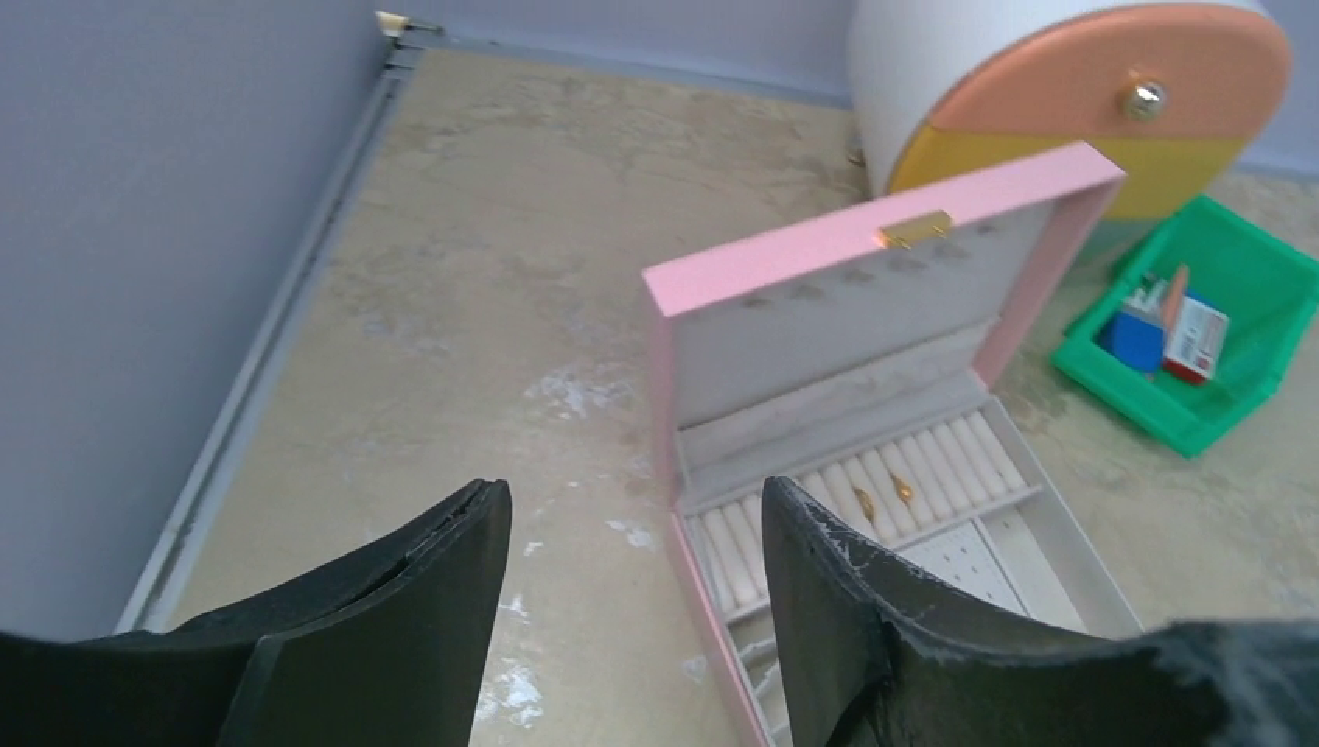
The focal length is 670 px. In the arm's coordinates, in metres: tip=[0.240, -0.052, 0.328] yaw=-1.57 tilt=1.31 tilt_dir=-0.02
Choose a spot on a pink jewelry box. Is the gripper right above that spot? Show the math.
Pink jewelry box: at (840, 326)
Where the gripper would land: (623, 644)
Offset right in the image ≈ 0.106 m
Offset up in the image ≈ 0.135 m
Image right, in the arm's axes = (cos(yaw), sin(yaw)) = (cos(-1.57), sin(-1.57)) = (0.001, -1.000)
Image up, in the arm's axes = (-sin(yaw), cos(yaw)) = (1.000, 0.001)
Move = offset right * image right + offset up * image up = 0.106 * (0.001, -1.000) + 0.135 * (1.000, 0.001) = (0.135, -0.106) m
New position = tip + move = (0.240, -0.052) + (0.135, -0.106) = (0.375, -0.158) m
Distance to move = sqrt(0.135^2 + (-0.106)^2) = 0.172 m
Lined up (within 0.02 m)? 0.172 >= 0.02, so no
